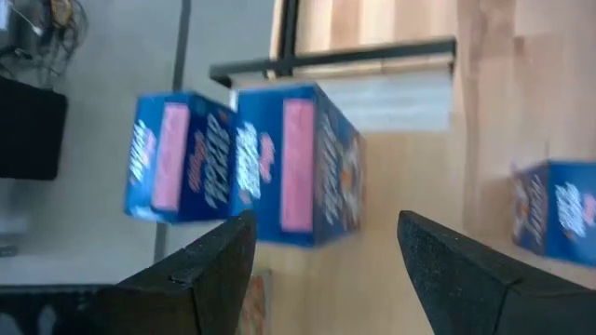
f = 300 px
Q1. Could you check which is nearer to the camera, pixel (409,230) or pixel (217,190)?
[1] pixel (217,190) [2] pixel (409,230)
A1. 2

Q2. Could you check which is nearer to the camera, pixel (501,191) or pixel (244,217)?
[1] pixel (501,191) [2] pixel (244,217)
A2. 2

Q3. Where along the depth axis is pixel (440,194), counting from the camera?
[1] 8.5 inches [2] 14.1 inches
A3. 1

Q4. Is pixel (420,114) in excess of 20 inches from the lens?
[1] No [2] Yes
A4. 1

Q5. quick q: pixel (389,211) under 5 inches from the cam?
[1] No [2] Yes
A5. 1

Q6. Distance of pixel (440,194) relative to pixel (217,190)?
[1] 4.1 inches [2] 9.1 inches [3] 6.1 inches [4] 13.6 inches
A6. 3

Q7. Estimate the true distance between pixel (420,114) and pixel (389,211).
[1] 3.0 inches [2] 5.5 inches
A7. 1

